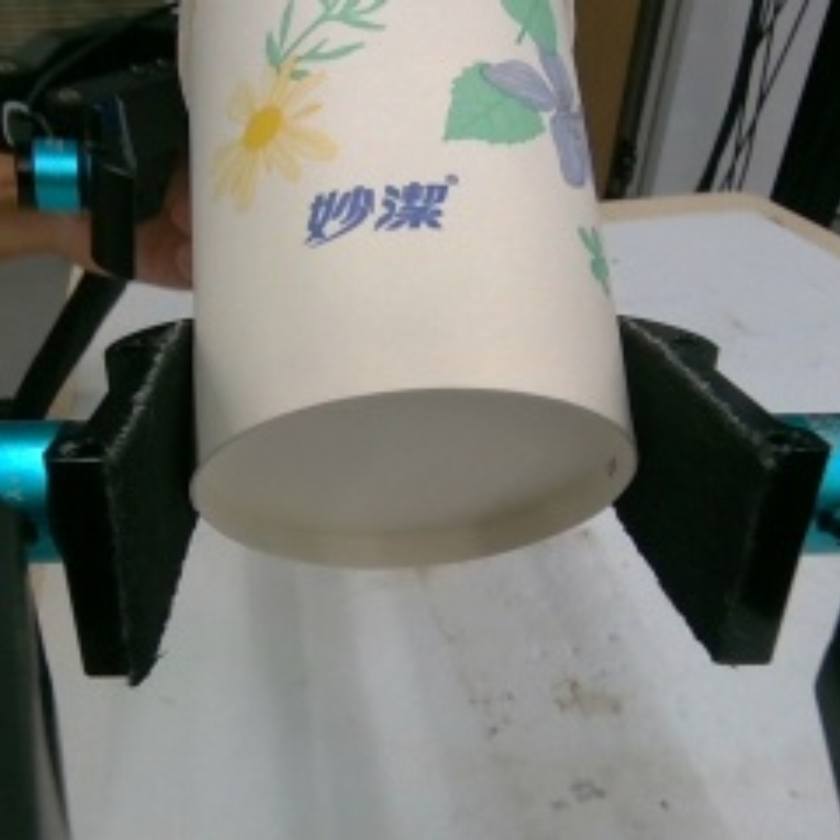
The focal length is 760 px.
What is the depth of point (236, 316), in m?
0.088
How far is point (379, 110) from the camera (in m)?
0.086
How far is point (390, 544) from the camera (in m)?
0.117
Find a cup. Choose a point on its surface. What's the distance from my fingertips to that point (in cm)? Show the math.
Where the fingertips would meet: at (402, 463), depth ≈ 11.2 cm
Cup: at (411, 379), depth ≈ 7.7 cm
Ahead = object depth - fingertip depth = 7.7 - 11.2 = -3.5 cm
Right of the fingertips ≈ -0.2 cm
Down from the fingertips ≈ -1.1 cm
Straight-line distance = √(ahead² + right² + down²) = √((-3.5)² + (-0.2)² + (-1.1)²) = 3.7 cm
